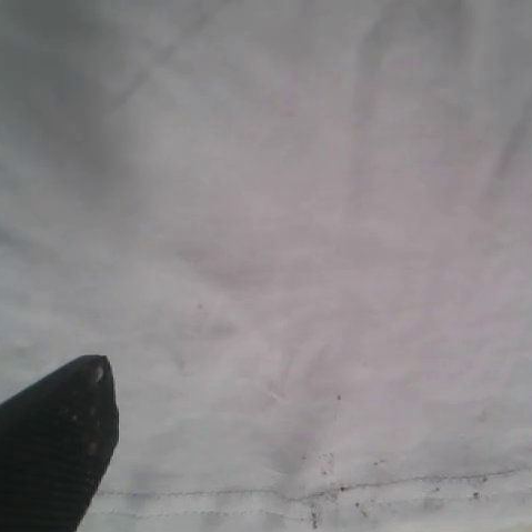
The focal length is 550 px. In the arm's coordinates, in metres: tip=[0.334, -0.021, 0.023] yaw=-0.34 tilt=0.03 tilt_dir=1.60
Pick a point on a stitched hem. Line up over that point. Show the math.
Stitched hem: pixel (312, 491)
Spot straight below the gripper: (336, 322)
Offset right in the image: about -0.006 m
Offset up in the image: about -0.057 m
Image right, in the arm's axes = (cos(yaw), sin(yaw)) = (cos(-0.34), sin(-0.34)) = (0.943, -0.333)
Image up, in the arm's axes = (-sin(yaw), cos(yaw)) = (0.333, 0.943)
Move = offset right * image right + offset up * image up = -0.006 * (0.943, -0.333) + (-0.057) * (0.333, 0.943) = (-0.025, -0.052) m
New position = tip + move = (0.334, -0.021) + (-0.025, -0.052) = (0.309, -0.073) m
Distance to move = sqrt((-0.025)^2 + (-0.052)^2) = 0.058 m
Lined up already (within 0.02 m)? 0.058 >= 0.02, so no
